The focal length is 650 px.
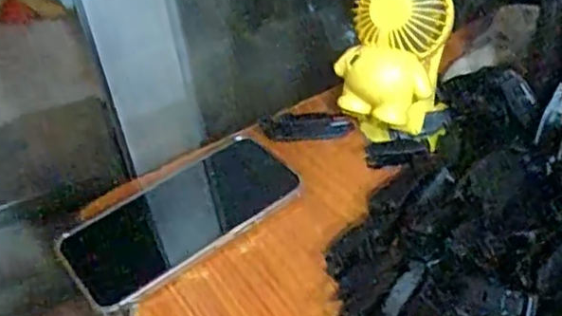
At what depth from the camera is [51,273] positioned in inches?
47.04

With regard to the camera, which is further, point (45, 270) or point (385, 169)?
point (45, 270)

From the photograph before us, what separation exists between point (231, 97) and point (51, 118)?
0.805 meters

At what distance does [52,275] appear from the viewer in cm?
119.5

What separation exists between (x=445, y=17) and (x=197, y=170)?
0.758 feet

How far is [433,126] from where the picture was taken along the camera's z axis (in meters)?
0.509

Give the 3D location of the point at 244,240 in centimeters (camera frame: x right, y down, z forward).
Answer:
(-2.5, 5.7, 45.2)

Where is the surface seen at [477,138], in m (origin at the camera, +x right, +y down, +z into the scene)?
(0.145, -0.015, 0.470)

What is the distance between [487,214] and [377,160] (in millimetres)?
134

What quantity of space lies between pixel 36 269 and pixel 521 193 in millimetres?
1027

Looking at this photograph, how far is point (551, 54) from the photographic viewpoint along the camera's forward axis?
0.457m

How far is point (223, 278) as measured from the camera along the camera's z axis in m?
0.431

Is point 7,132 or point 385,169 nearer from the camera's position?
point 385,169

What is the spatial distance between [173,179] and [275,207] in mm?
108

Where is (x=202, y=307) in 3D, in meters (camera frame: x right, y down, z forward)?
(-0.049, 0.094, 0.416)

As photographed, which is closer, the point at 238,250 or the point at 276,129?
the point at 238,250

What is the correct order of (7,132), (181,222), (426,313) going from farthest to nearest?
1. (7,132)
2. (181,222)
3. (426,313)

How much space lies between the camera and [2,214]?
1.209 metres

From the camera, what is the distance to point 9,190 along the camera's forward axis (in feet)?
4.849

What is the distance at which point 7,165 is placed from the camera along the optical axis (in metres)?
1.435

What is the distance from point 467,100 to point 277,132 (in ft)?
0.511

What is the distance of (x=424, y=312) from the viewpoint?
1.160ft

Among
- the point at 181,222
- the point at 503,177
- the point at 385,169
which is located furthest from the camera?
the point at 181,222
